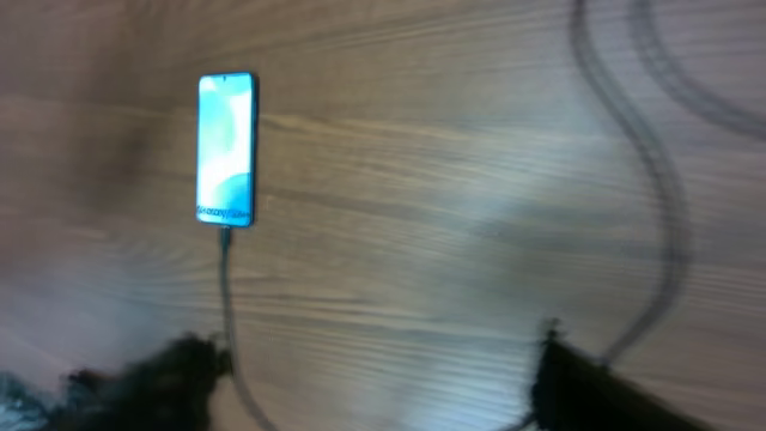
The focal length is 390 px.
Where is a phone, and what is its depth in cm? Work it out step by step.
Position in the image: (228, 120)
Opposite edges: (226, 225), (228, 73)
Apparent size = √((228 − 226)² + (225 − 73)²) = 152 px
Physical size ≈ 15.9 cm
Distance = focal length × physical size ÷ apparent size = 390 × 15.9 ÷ 152 = 40.8 cm
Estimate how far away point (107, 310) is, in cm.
50.6
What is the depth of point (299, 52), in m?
0.379
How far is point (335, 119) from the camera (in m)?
0.368
